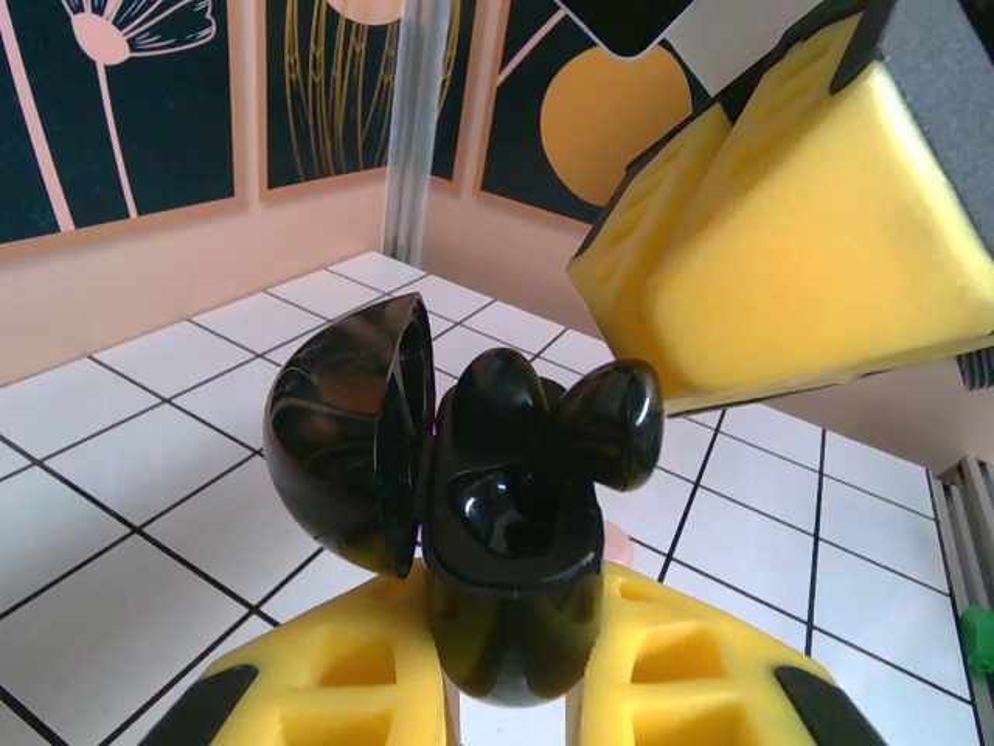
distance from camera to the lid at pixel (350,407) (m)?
0.065 metres.

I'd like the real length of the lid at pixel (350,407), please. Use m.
0.031 metres.

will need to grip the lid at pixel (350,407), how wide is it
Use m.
0.020 metres.

